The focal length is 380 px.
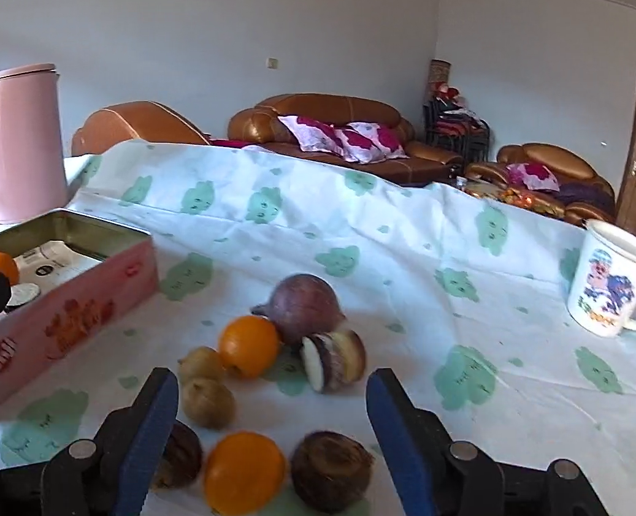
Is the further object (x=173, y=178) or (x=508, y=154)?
(x=508, y=154)

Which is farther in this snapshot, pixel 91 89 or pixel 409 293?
pixel 91 89

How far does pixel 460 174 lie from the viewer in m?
3.50

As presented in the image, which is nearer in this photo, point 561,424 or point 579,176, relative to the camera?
point 561,424

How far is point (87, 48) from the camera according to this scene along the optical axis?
178.2cm

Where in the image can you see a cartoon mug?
(616, 288)

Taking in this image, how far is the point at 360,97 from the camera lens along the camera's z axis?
3596 millimetres

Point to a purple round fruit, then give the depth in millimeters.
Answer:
(306,309), 227 millimeters

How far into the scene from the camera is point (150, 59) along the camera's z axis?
6.959ft

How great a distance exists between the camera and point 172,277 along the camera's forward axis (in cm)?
30.7

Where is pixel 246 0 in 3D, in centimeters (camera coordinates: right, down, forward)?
(-48.2, -202.0, 240.4)

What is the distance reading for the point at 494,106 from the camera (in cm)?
385.3

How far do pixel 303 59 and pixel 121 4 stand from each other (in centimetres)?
163.6

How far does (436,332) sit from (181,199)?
1.181 feet

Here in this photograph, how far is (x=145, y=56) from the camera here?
2086 millimetres

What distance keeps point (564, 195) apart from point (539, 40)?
6.293 feet

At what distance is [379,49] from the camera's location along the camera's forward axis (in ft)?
11.57

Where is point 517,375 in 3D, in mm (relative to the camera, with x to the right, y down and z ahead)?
(151, 84, 241)

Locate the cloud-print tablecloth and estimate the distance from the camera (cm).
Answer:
[542, 407], 21.3 cm

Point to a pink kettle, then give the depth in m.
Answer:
(21, 144), 0.361 m

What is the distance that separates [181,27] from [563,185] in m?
3.43
